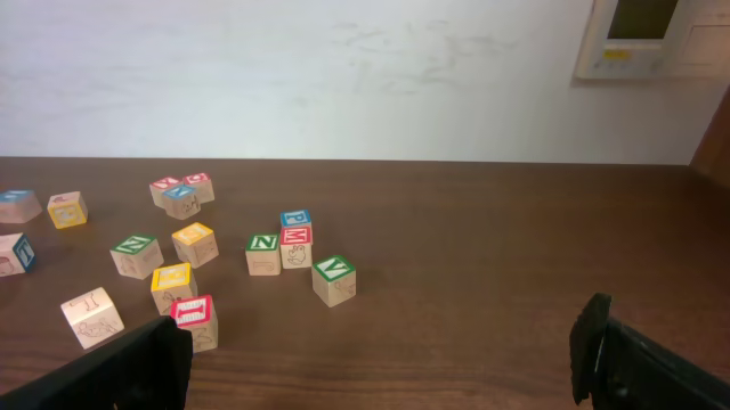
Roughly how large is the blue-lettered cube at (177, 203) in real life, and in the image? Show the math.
Real span ≈ 4.2 cm
Edges: (164, 208), (196, 197)
Span in pixels = √((196 − 164)² + (208 − 197)²) = 34 px
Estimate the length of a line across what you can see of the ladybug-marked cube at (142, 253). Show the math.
Real span ≈ 4.6 cm
Edges: (117, 271), (158, 243)
Span in pixels = √((158 − 117)² + (271 − 243)²) = 50 px
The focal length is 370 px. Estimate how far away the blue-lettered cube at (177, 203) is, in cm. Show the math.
Depth = focal length × real span ÷ span in pixels = 370 × 4.2 ÷ 34 = 45.7 cm
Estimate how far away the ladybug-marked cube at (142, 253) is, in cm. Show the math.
Depth = focal length × real span ÷ span in pixels = 370 × 4.6 ÷ 50 = 34.0 cm
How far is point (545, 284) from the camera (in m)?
0.365
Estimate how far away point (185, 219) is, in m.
0.458
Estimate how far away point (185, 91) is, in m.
0.573
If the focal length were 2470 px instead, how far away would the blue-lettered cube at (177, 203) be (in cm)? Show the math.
Depth = focal length × real span ÷ span in pixels = 2470 × 4.2 ÷ 34 = 305.1 cm
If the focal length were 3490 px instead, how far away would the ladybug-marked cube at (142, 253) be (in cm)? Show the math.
Depth = focal length × real span ÷ span in pixels = 3490 × 4.6 ÷ 50 = 321.1 cm
